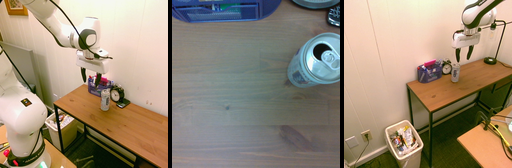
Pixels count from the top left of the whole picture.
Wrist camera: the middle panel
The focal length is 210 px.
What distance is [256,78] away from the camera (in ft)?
1.243

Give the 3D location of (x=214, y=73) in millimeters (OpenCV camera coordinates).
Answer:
(-75, -19, 380)

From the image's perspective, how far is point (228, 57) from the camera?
0.381m

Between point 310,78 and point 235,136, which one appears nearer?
point 310,78

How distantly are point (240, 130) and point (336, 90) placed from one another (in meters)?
0.184

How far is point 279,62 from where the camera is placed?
0.379m

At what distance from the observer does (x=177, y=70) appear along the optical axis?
0.381 m

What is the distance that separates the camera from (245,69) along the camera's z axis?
38.0 cm

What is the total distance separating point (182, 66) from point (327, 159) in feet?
0.990

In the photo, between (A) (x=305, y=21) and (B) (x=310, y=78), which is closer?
(B) (x=310, y=78)

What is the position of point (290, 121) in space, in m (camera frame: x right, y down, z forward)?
(0.061, 0.067, 0.376)

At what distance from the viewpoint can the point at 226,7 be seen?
1.104 ft

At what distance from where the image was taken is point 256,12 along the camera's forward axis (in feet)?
1.161

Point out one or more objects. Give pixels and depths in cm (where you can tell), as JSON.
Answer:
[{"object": "can", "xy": [326, 59], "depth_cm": 22.8}, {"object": "blue mesh desk organizer", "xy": [219, 10]}]

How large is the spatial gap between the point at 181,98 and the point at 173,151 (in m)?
0.093

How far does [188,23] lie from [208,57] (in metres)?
0.070

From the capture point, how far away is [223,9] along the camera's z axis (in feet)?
1.111
